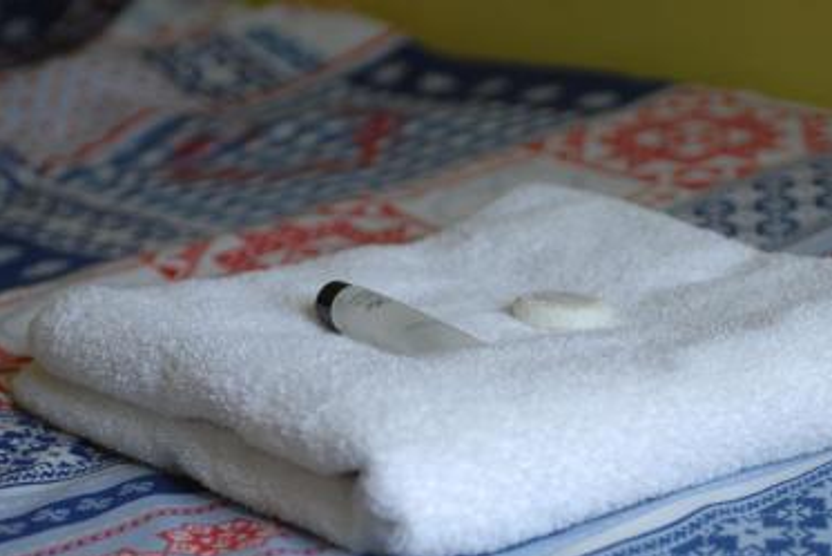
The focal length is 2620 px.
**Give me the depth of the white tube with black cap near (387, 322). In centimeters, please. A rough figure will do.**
101 cm

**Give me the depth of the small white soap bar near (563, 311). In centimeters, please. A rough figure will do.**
103 cm

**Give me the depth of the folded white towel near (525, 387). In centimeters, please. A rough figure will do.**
94 cm

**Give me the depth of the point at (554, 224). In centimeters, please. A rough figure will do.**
115 cm

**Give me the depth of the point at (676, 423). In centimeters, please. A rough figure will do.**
94 cm

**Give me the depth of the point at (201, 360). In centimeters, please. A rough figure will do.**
98 cm

